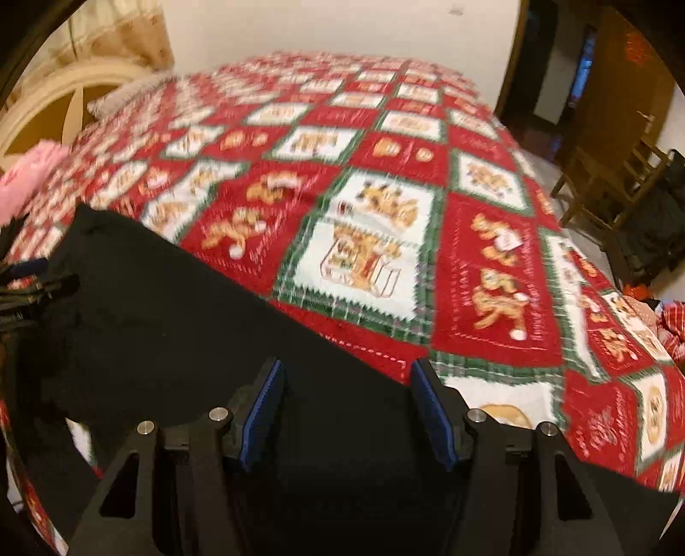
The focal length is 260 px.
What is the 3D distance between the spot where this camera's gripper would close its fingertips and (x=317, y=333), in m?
0.030

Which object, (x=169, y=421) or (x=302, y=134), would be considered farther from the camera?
(x=302, y=134)

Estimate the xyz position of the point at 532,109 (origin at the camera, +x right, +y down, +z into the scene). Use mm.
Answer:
(2462, -2431, 2118)

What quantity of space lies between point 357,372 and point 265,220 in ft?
0.474

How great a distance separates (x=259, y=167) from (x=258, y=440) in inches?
10.41

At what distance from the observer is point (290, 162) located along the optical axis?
0.836 ft

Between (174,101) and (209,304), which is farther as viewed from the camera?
(174,101)

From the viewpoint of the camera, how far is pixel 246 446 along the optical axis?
0.067 m

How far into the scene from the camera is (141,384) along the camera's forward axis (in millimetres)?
129

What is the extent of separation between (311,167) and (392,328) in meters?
0.188

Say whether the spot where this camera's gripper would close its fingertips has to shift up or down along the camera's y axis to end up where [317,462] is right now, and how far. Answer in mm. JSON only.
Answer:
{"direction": "down", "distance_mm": 47}

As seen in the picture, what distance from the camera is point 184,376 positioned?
134mm

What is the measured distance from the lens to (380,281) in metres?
0.175

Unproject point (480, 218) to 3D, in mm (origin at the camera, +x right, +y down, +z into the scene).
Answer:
(125, -70, 213)

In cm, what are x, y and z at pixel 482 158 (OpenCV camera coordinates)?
(18.0, -17.7, 27.7)

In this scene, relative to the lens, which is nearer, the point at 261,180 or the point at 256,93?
the point at 261,180

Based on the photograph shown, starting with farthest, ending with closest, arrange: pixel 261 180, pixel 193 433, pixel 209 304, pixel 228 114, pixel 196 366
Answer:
1. pixel 228 114
2. pixel 261 180
3. pixel 209 304
4. pixel 196 366
5. pixel 193 433

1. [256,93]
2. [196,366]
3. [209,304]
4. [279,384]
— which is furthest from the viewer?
[256,93]

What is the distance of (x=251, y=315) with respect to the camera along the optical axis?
0.157m

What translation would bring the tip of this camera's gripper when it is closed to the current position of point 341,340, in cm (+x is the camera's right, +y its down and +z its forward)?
(-0.3, -0.9, 2.4)

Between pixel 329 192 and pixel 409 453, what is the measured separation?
0.687 feet

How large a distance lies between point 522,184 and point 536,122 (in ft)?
12.326

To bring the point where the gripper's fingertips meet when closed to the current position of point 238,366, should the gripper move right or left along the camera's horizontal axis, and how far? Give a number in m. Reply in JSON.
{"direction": "left", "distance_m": 0.063}

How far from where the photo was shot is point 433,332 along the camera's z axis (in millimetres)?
157

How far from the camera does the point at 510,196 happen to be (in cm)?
23.8

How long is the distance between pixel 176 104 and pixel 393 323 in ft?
2.776

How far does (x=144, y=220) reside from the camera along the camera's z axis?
0.221 metres
